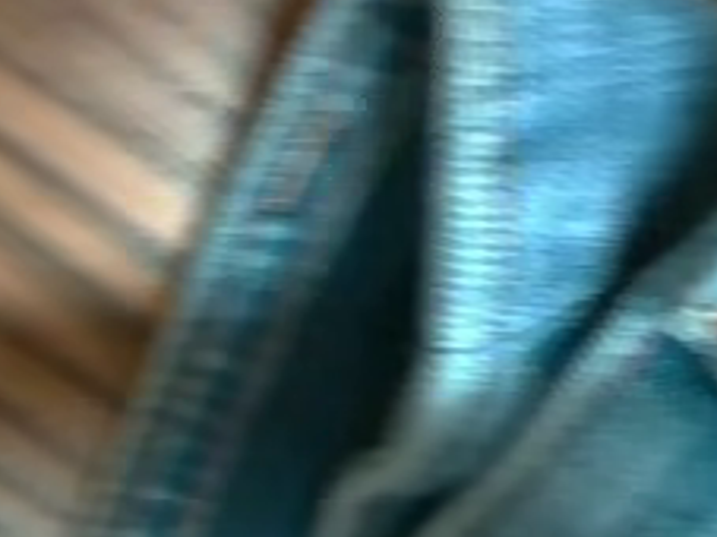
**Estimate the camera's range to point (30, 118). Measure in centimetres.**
about 9 centimetres

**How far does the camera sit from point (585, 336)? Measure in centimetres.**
about 10 centimetres

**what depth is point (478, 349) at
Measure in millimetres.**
about 95 millimetres

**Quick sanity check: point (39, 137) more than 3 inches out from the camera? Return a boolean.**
true

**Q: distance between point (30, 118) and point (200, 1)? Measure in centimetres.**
about 2 centimetres

